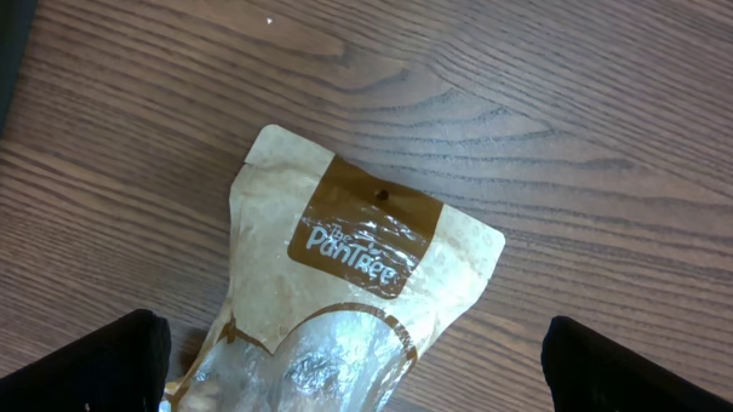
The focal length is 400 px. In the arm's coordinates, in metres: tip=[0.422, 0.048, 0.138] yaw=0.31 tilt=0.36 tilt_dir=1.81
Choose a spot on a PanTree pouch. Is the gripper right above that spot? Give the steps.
PanTree pouch: pixel (364, 261)
Going straight down, the gripper lands at: (345, 235)
Gap right in the picture ≈ 0.010 m
Gap up in the picture ≈ -0.015 m
Picture right, in the arm's axes = (cos(yaw), sin(yaw)) = (cos(0.31), sin(0.31)) = (0.952, 0.305)
Picture up, in the arm's axes = (-sin(yaw), cos(yaw)) = (-0.305, 0.952)
Move = gap right * picture right + gap up * picture up = 0.010 * (0.952, 0.305) + (-0.015) * (-0.305, 0.952) = (0.014, -0.011) m
New position = tip + move = (0.422, 0.048) + (0.014, -0.011) = (0.436, 0.037) m
Distance to move = sqrt(0.014^2 + (-0.011)^2) = 0.018 m
Lined up (within 0.02 m)? 0.018 < 0.02, so yes
